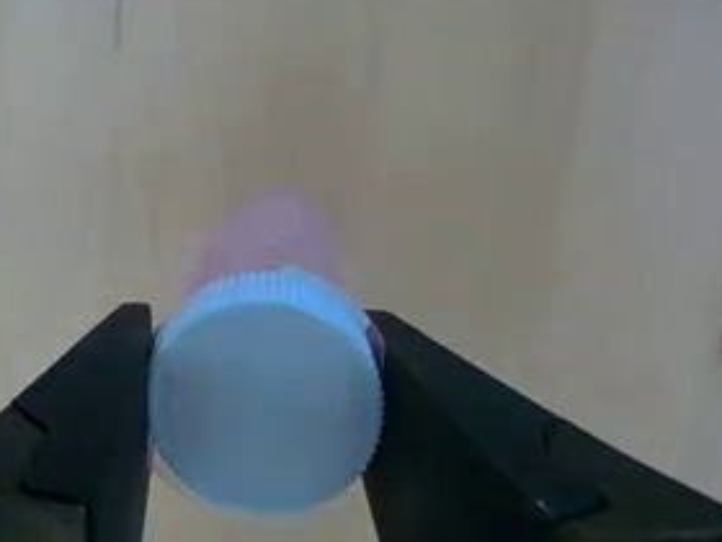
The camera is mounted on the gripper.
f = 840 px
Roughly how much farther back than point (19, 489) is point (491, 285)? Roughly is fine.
16 centimeters
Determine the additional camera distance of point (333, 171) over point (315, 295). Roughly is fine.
12 centimeters
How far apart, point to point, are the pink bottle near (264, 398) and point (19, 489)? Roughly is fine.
3 centimeters
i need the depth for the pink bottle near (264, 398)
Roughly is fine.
9 centimeters
